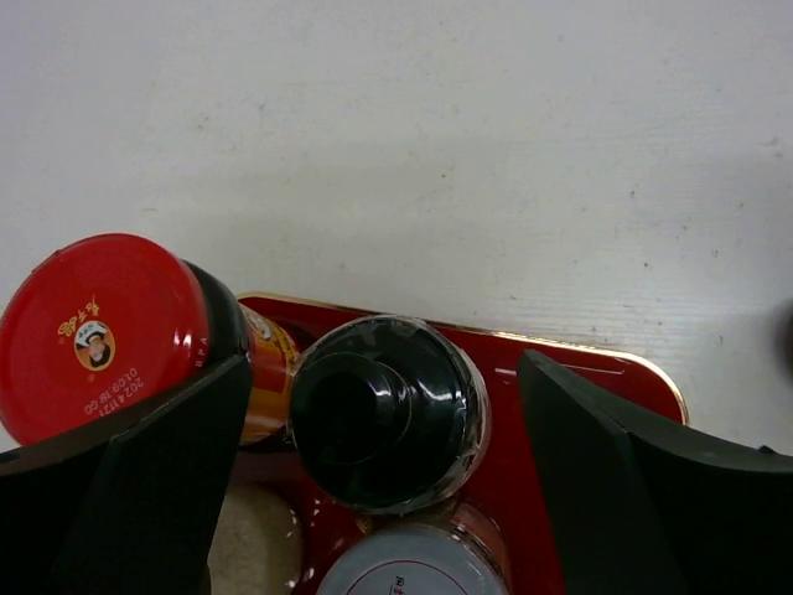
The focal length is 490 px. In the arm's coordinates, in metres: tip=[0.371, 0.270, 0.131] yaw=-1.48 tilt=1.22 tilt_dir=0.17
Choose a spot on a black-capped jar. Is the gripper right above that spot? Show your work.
Black-capped jar: at (384, 409)
Spot straight below the gripper: (382, 365)
Gap right in the image: about 0.004 m
Gap up in the image: about -0.015 m
Image right, in the arm's axes = (cos(yaw), sin(yaw)) = (cos(-1.48), sin(-1.48)) = (0.091, -0.996)
Image up, in the arm's axes = (-sin(yaw), cos(yaw)) = (0.996, 0.091)
Move = gap right * image right + gap up * image up = 0.004 * (0.091, -0.996) + (-0.015) * (0.996, 0.091) = (-0.015, -0.005) m
Goal = tip + move = (0.371, 0.270) + (-0.015, -0.005) = (0.356, 0.265) m
Distance to move = sqrt((-0.015)^2 + (-0.005)^2) = 0.016 m
Lined up (within 0.02 m)? 0.016 < 0.02, so yes
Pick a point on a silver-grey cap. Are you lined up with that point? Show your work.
Silver-grey cap: at (409, 577)
Spot straight below the gripper: (382, 365)
Gap right in the image: about 0.006 m
Gap up in the image: about -0.061 m
Image right, in the arm's axes = (cos(yaw), sin(yaw)) = (cos(-1.48), sin(-1.48)) = (0.091, -0.996)
Image up, in the arm's axes = (-sin(yaw), cos(yaw)) = (0.996, 0.091)
Move = gap right * image right + gap up * image up = 0.006 * (0.091, -0.996) + (-0.061) * (0.996, 0.091) = (-0.060, -0.012) m
Goal = tip + move = (0.371, 0.270) + (-0.060, -0.012) = (0.311, 0.258) m
Distance to move = sqrt((-0.060)^2 + (-0.012)^2) = 0.061 m
Lined up (within 0.02 m)? 0.061 >= 0.02, so no
